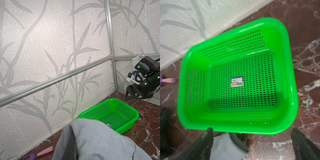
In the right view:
[INFO] the green basket at (181, 96) L/R of the gripper: Left.
[INFO] remaining gripper advance to the green basket at (181, 96): 20.4 centimetres.
